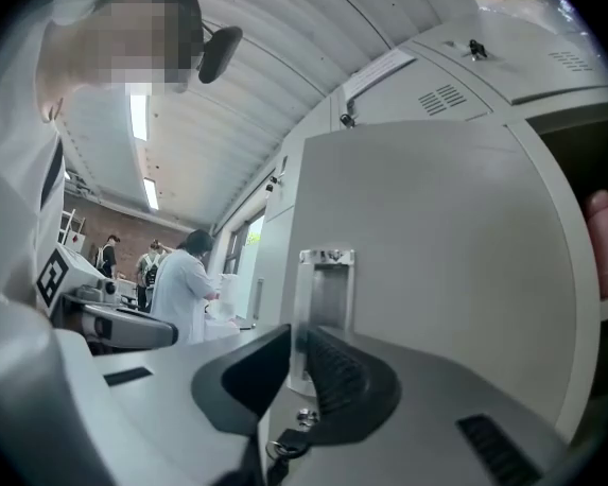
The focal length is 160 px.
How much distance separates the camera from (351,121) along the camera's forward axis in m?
0.28

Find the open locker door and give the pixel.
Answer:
[436, 248]

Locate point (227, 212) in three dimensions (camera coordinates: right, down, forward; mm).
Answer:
(-1754, -700, 3429)

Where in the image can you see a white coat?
(188,281)

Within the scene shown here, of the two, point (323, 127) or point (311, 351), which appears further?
point (323, 127)

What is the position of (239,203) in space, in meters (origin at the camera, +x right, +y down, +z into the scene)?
(-1.234, -0.763, 2.877)

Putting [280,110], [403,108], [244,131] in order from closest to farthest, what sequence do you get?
[403,108] < [280,110] < [244,131]

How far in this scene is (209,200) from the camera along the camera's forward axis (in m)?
3.10

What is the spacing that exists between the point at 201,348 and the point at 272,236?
0.38 meters

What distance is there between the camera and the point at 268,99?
1270 millimetres

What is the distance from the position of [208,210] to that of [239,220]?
3.210ft

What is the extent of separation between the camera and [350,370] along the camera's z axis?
0.207 feet

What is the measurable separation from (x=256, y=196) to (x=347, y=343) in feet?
8.57

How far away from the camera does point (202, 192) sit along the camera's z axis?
2814mm

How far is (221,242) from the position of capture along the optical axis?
376.5 centimetres

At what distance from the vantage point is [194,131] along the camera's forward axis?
1.53m

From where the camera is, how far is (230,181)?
255.7 cm

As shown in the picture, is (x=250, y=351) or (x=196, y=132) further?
(x=196, y=132)

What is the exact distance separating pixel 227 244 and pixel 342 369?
4.28m
